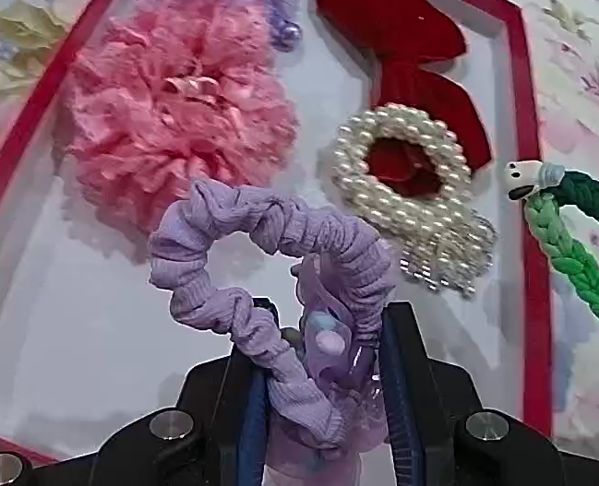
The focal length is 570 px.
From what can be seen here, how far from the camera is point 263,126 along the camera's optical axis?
0.21m

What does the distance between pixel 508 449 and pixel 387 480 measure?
133mm

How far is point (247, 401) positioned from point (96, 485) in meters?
0.03

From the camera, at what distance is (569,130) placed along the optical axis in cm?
31.1

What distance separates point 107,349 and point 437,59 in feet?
0.69

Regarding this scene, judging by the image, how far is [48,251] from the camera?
188mm

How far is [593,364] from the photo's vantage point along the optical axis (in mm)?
250

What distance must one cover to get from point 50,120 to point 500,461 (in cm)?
19.7

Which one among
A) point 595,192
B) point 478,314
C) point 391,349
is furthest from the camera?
point 478,314

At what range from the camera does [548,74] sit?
1.108ft

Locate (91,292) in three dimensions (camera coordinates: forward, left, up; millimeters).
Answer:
(187, 71, -18)

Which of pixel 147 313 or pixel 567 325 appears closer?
pixel 147 313

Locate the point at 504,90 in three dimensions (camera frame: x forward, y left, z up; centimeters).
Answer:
(30.5, -11.8, 8.6)

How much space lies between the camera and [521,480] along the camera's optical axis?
6.8cm

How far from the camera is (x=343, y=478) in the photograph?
0.394 feet

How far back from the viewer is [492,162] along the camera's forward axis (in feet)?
0.91

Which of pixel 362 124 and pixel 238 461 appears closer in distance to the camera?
pixel 238 461

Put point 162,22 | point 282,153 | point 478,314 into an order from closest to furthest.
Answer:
1. point 162,22
2. point 282,153
3. point 478,314

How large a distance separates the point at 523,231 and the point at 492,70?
0.11m

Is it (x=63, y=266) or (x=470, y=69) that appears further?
(x=470, y=69)

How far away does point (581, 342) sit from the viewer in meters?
0.25

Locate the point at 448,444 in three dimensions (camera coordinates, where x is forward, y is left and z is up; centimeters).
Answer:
(7.8, -2.1, -3.0)

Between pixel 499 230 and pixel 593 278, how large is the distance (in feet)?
0.31
